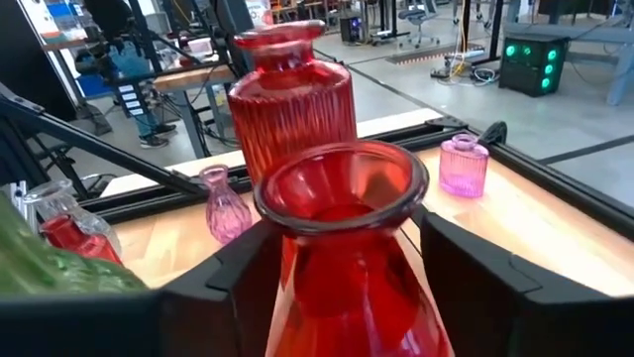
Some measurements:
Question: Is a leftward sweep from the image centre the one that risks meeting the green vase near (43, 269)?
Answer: yes

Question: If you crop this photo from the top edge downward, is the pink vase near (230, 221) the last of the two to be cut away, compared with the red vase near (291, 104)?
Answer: yes

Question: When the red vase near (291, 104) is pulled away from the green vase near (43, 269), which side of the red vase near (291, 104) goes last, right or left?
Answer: left

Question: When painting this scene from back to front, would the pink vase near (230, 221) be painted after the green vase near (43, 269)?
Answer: no

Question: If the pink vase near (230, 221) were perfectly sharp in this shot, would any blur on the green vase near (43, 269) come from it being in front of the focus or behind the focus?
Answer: in front of the focus

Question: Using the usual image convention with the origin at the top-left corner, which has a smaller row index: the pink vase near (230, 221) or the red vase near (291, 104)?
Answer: the red vase

